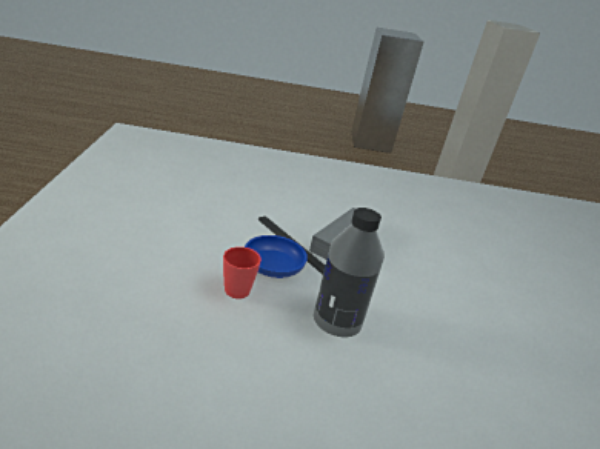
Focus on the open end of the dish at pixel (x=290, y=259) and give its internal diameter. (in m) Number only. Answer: 0.081
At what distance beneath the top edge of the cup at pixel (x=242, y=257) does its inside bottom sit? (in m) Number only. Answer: 0.047
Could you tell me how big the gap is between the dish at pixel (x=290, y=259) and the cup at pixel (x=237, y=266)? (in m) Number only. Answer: 0.018
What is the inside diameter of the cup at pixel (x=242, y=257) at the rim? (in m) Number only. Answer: 0.043
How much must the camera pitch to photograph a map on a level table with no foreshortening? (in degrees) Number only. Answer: 60
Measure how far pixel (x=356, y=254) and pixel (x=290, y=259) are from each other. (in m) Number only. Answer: 0.182
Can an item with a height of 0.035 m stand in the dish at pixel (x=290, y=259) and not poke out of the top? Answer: no
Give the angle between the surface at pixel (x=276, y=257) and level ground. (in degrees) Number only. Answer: 2
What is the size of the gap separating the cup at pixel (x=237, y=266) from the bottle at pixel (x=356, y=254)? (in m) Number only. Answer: 0.077
